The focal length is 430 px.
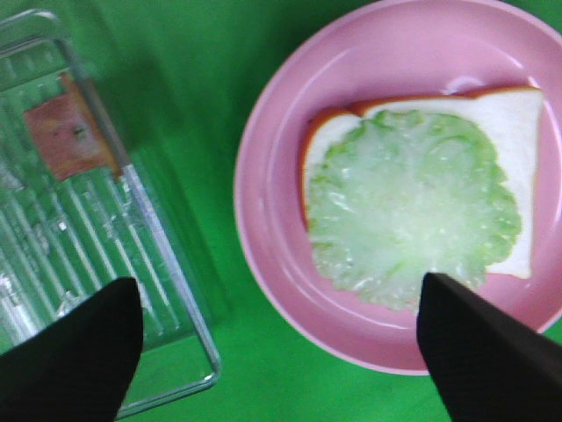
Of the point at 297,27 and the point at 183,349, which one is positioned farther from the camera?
the point at 183,349

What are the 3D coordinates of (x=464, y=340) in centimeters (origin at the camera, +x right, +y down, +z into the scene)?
(4.1, 3.3, 9.6)

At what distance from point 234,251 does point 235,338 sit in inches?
2.28

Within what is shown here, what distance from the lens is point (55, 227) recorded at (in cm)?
25.5

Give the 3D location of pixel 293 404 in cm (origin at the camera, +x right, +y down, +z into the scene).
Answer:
(0.9, 14.1, 28.9)

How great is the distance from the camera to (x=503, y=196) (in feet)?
0.785

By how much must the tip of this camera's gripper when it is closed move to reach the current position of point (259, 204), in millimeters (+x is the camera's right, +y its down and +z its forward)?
(-11, -25, 123)

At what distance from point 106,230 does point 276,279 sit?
104mm

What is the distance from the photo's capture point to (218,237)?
0.262 meters

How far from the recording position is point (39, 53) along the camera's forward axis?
0.235 metres

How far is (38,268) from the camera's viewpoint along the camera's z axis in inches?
10.20

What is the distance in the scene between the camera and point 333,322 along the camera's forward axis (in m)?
0.257

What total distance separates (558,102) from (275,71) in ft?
0.512

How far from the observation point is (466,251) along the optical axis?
24.5cm

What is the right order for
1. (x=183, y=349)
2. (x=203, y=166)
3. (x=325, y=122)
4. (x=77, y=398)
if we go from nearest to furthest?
(x=77, y=398) < (x=325, y=122) < (x=203, y=166) < (x=183, y=349)

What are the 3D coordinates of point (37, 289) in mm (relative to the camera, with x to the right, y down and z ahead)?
(-145, 58, 261)

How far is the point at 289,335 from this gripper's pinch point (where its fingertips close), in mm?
169

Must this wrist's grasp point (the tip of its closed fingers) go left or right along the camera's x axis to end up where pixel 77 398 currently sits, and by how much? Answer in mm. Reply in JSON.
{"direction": "left", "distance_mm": 39}

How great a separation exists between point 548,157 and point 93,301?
252 mm

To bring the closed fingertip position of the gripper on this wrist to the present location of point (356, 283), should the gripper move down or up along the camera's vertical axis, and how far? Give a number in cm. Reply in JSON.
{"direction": "down", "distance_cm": 2.1}

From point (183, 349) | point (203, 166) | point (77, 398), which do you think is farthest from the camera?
point (183, 349)

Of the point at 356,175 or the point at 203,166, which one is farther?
the point at 203,166

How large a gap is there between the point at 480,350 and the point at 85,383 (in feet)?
0.265

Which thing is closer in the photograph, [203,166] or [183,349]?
[203,166]

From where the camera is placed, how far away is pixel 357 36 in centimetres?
22.4

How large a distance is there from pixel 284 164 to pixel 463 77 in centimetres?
10.9

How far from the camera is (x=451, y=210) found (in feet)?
0.781
